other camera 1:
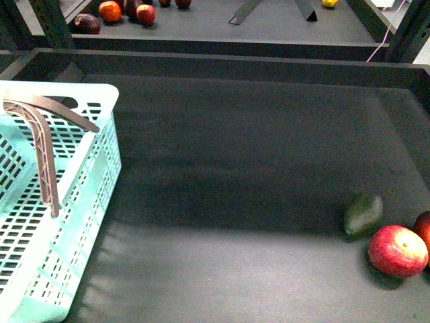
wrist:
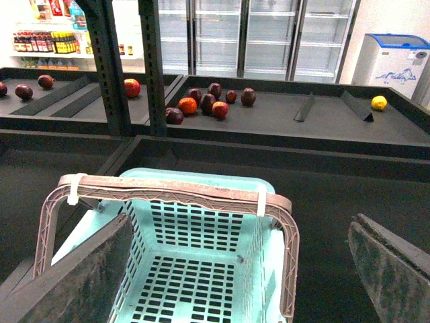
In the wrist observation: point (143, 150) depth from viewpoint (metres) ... 0.89
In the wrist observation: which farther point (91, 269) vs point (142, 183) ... point (142, 183)
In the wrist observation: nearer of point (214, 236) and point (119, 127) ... point (214, 236)
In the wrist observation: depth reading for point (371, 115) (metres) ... 1.24
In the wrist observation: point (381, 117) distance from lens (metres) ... 1.28
